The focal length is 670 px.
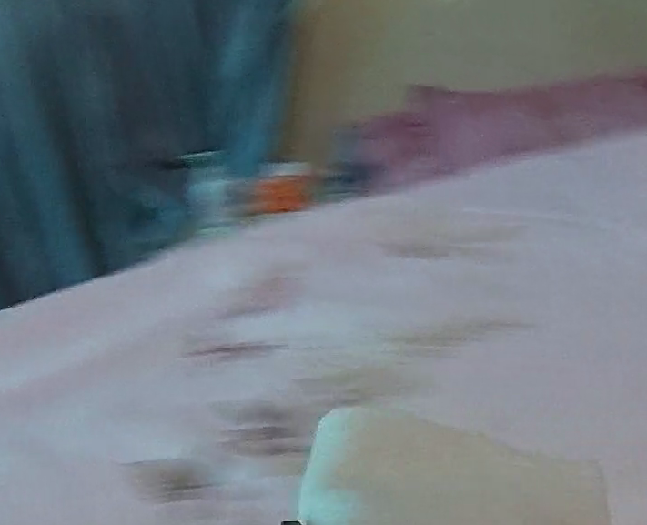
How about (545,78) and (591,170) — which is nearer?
(591,170)

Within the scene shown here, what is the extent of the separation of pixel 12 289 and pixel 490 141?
1177 millimetres

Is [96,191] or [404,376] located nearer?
[404,376]

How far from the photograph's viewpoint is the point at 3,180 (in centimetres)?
146.4

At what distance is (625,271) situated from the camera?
409 millimetres

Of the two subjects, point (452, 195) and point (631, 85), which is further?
point (631, 85)

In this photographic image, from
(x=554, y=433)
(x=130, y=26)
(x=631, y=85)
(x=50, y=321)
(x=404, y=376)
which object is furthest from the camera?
(x=631, y=85)

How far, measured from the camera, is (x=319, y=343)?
0.40 metres

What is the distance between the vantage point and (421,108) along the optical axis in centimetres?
159.6

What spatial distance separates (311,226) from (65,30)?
3.633ft

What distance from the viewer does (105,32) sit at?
1.39m

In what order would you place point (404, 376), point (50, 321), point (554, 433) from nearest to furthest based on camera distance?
point (554, 433) → point (404, 376) → point (50, 321)

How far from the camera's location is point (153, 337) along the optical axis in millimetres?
435

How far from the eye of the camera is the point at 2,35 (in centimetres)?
130.8

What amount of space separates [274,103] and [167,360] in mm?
1155

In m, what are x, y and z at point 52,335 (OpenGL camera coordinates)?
(-0.193, -0.047, -0.457)

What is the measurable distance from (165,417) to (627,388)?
25.2cm

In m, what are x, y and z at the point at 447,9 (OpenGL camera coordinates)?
(0.293, 0.615, -1.539)

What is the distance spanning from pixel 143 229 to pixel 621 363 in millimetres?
1355

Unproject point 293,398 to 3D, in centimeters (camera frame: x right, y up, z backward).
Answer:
(-1.6, -7.3, -36.3)

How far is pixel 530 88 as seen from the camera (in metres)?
1.62

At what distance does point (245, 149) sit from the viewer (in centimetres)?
152.8

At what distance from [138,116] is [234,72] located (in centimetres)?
23.6
